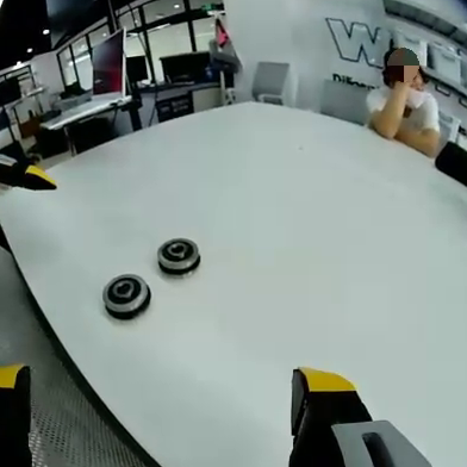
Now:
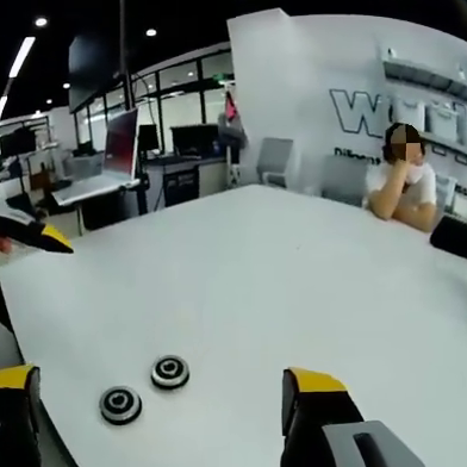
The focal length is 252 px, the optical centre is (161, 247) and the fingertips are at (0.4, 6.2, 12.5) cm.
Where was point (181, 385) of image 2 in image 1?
[191, 269]
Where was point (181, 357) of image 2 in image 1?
[190, 240]
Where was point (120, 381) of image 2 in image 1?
[124, 271]
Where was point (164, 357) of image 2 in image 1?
[172, 241]
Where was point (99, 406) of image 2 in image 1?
[102, 299]
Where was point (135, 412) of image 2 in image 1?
[143, 302]
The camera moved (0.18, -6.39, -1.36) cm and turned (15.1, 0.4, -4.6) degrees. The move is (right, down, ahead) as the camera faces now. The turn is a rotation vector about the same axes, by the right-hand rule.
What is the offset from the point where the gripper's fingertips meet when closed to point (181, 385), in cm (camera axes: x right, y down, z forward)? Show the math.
In image 1: (191, 269)
Lens distortion: too large to triangulate
Depth by eye ≈ 24.8 cm
Right of the camera ≈ 2.2 cm
Down from the camera ≈ 15.2 cm
Offset = (right, down, depth) - fingertips = (2.2, 15.2, 24.8) - (0.4, 6.2, 12.5) = (1.8, 9.0, 12.3) cm
Would closing now pinch that exact spot? no
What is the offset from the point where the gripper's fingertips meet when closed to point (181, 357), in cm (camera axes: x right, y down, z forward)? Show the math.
In image 1: (190, 240)
Lens distortion: too large to triangulate
Depth by eye ≈ 27.1 cm
Right of the camera ≈ 2.3 cm
Down from the camera ≈ 12.7 cm
Offset = (right, down, depth) - fingertips = (2.3, 12.7, 27.1) - (0.4, 6.2, 12.5) = (1.9, 6.5, 14.6) cm
Would closing now pinch that exact spot? no
